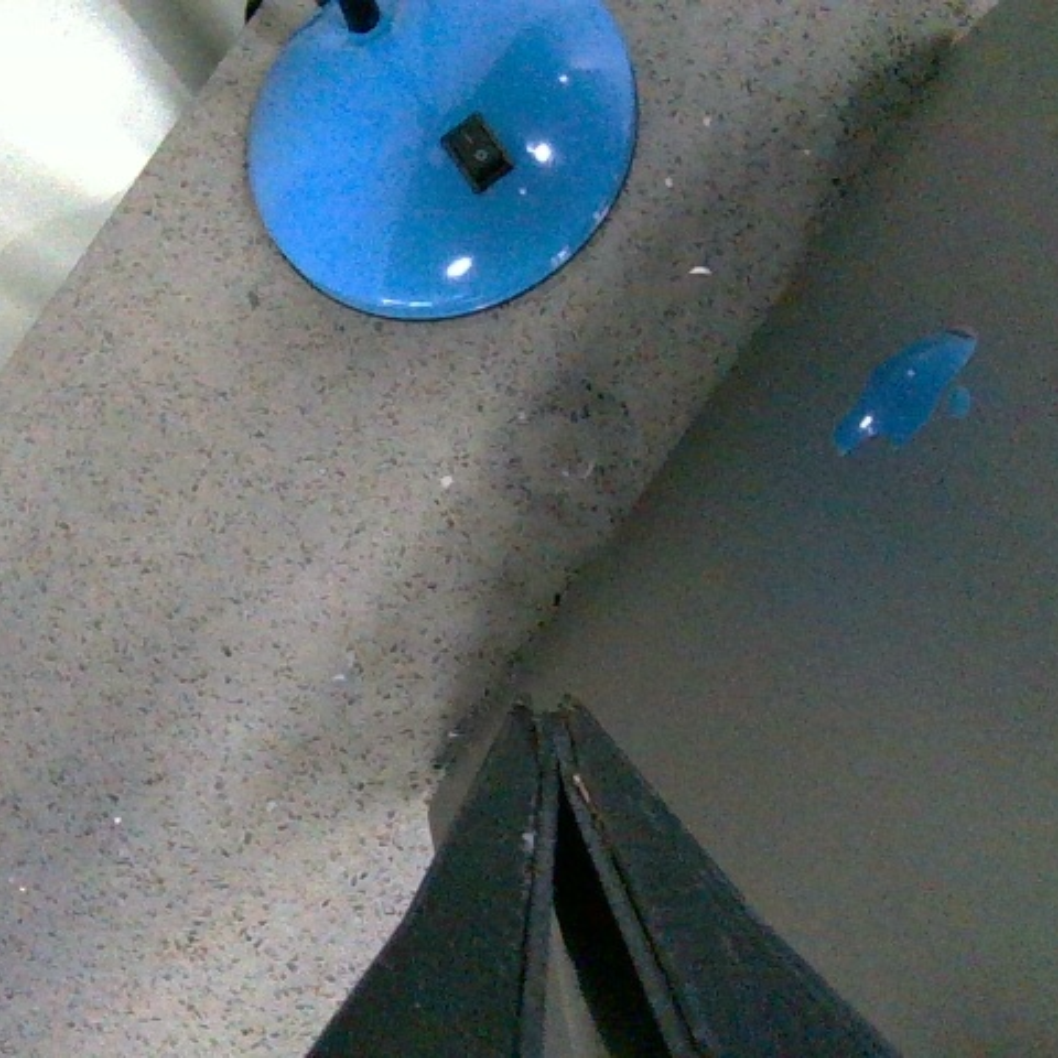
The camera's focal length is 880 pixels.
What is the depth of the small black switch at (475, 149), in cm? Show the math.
Physical size ≈ 2.1 cm
Endpoints: (459, 126), (495, 179)
Apparent size = sqrt((495 - 459)^2 + (179 - 126)^2) = 64 px
Depth = focal length * physical size / apparent size = 880 * 2.1 / 64 = 28.9 cm
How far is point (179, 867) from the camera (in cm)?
29.8
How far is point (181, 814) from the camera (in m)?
0.300
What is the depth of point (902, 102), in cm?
28.4
